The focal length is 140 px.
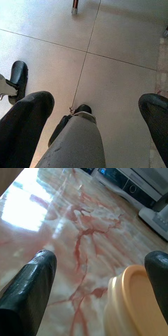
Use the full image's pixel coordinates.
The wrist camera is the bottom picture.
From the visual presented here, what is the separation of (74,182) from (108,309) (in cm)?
46.3

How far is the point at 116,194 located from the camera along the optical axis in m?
0.783

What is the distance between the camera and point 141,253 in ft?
1.327

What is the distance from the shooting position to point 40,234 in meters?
0.227

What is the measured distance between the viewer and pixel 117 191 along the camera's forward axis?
0.912 m

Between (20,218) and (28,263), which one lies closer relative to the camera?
(28,263)

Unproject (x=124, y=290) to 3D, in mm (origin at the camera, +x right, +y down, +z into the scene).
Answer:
(42, 40, 145)

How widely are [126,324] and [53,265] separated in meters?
0.089

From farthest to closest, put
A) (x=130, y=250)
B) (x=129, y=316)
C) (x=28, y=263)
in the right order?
1. (x=130, y=250)
2. (x=129, y=316)
3. (x=28, y=263)

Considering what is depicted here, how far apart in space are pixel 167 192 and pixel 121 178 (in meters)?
0.372

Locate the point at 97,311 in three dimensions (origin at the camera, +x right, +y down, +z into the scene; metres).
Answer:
(0.018, 0.079, 0.187)

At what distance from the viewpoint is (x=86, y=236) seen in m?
0.300

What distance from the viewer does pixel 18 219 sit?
221 mm

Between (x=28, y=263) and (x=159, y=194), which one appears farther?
(x=159, y=194)

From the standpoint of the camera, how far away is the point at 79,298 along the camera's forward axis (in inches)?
7.30

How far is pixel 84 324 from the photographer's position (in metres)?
0.164

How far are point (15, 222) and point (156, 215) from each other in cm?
72.7
